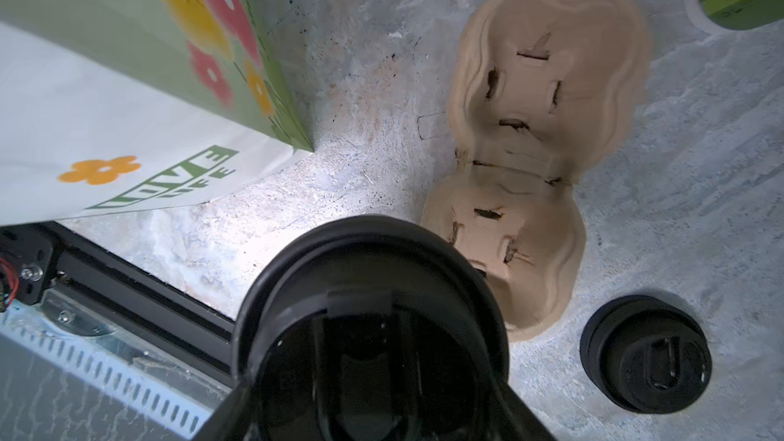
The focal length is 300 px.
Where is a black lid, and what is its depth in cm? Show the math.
Pixel: (644, 353)
Opposite edges: (606, 395), (687, 314)
Size in the image = sqrt((687 - 606)**2 + (395 - 314)**2) = 115 px
Real size ~ 8.7 cm
Distance = focal length * real size / size in the image = 300 * 8.7 / 115 = 22.7 cm
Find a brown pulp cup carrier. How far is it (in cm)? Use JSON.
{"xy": [554, 41], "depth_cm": 20.8}
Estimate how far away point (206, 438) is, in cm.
6.6
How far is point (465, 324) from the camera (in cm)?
7.7
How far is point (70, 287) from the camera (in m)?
0.30
